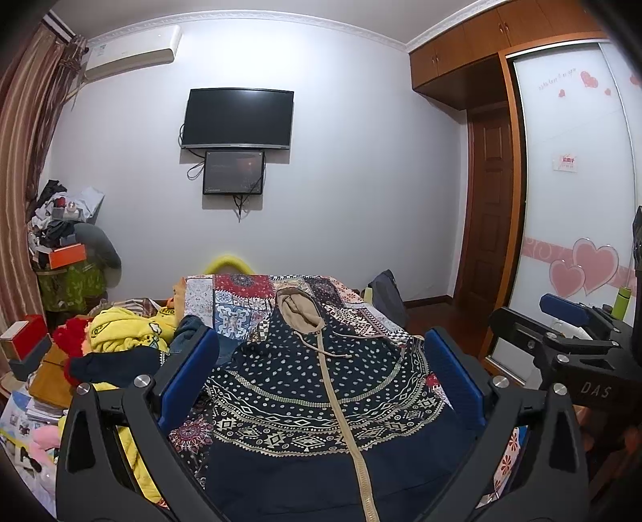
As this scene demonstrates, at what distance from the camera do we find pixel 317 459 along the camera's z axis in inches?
9.77

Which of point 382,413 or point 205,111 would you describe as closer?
point 382,413

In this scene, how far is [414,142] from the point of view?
6.084 ft

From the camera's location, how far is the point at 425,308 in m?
2.213

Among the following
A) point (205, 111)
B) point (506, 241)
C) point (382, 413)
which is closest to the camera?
point (382, 413)

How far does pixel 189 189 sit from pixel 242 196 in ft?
1.232

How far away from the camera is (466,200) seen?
2.112 meters

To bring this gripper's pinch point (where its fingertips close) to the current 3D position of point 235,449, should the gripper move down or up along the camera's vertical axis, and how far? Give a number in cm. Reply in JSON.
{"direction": "down", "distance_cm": 25.9}

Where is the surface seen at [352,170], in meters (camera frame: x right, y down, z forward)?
(0.225, -0.653, 1.746)

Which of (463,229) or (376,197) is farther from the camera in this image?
(463,229)

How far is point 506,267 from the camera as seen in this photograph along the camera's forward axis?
109.6 centimetres

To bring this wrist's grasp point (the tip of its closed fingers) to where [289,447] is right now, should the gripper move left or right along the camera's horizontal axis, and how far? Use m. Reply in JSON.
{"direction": "left", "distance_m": 0.047}

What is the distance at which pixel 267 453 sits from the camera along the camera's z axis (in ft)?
0.891

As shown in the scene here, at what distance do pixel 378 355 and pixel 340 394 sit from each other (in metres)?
0.186

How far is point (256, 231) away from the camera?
1.635 meters

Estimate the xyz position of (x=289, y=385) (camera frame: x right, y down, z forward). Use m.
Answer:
(-0.069, 0.270, 0.475)

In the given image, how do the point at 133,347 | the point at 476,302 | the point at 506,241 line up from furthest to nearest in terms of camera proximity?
the point at 476,302 → the point at 506,241 → the point at 133,347

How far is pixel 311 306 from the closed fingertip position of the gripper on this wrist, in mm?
680

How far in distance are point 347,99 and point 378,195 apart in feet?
2.628

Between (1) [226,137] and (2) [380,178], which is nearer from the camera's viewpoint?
(1) [226,137]

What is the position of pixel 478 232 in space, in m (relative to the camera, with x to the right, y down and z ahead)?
(1.474, -0.246, 1.972)

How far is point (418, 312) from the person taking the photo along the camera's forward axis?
2144 mm

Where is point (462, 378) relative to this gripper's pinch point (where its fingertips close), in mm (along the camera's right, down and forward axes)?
(55, 11, -54)

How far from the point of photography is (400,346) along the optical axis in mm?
630

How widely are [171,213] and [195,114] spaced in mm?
683

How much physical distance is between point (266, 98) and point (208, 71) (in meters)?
0.526

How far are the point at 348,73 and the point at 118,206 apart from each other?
1981mm
